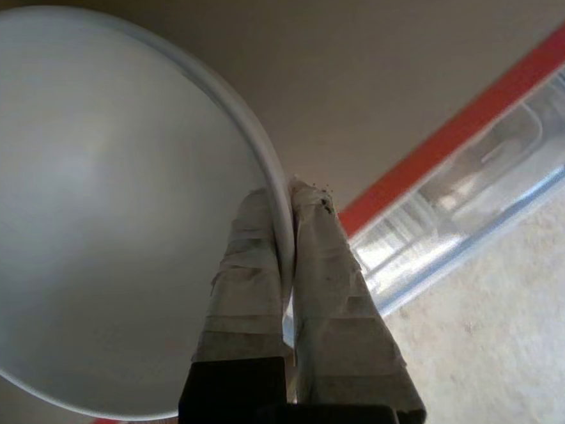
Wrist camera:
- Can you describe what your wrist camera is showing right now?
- My two gripper fingers, wrapped in worn pale tape, are closed around the rim of a round, whitish bowl on the left. To the right is a clear plastic container with a coloured edge, and a pale, mottled surface shows in the lower right corner.
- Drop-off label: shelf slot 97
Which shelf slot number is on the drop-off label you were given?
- The label says shelf slot 97.
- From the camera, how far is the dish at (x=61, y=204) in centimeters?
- 15.2 cm
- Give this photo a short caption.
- Taped gripper fingers pinching a bowl's rim
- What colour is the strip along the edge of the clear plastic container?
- The strip along the container's edge is red.
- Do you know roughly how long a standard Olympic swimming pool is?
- An Olympic swimming pool is 50 metres long.
